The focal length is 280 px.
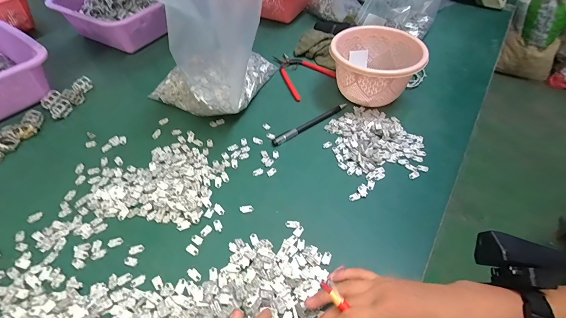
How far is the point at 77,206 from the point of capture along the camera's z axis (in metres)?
0.365

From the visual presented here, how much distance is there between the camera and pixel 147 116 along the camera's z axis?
0.481 metres

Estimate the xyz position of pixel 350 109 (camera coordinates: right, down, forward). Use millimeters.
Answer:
(115, -84, 485)

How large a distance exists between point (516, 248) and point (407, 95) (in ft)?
1.076

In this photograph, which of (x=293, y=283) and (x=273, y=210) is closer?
(x=293, y=283)

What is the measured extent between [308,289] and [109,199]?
0.901ft

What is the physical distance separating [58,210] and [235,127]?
10.24 inches

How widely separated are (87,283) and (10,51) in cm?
53.7

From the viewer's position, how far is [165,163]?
0.409 meters

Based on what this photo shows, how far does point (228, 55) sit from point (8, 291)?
0.366m

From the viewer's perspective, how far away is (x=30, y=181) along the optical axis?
1.289 ft

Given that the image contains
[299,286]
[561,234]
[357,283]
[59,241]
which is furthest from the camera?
[561,234]

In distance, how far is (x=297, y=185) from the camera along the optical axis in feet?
1.284

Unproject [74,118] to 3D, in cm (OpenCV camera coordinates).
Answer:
(-35.3, -6.9, 48.2)

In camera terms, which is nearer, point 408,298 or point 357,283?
point 408,298

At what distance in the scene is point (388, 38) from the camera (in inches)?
20.10

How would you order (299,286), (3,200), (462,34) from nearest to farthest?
(299,286), (3,200), (462,34)

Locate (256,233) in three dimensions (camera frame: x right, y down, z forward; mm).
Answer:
(-31, 88, 339)

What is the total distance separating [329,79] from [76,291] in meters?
0.494

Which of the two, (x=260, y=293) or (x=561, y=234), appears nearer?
(x=260, y=293)

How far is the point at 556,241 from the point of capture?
3.648 ft

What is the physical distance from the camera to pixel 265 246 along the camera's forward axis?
0.321 meters

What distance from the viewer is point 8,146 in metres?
0.426
